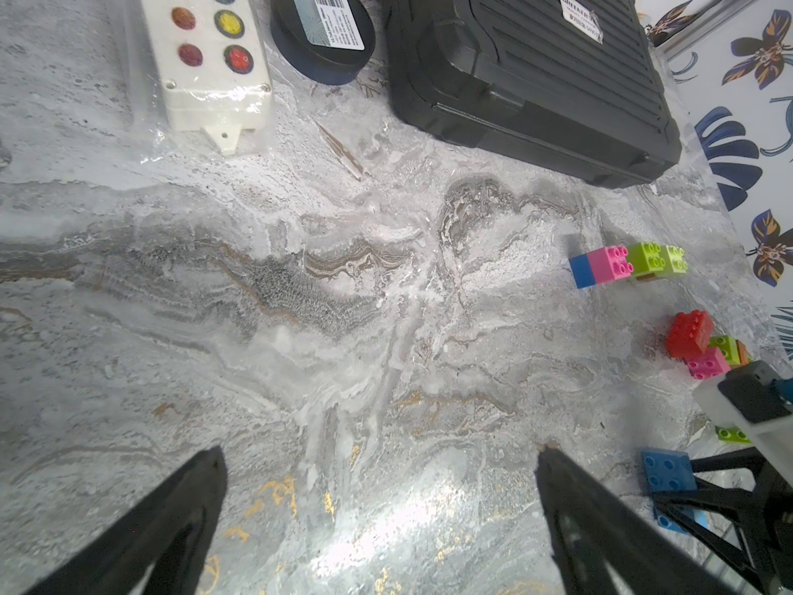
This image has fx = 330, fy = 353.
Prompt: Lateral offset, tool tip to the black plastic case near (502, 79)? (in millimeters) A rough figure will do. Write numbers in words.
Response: Right by ninety-one millimetres

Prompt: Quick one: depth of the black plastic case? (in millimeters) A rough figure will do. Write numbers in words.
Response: Two hundred forty-eight millimetres

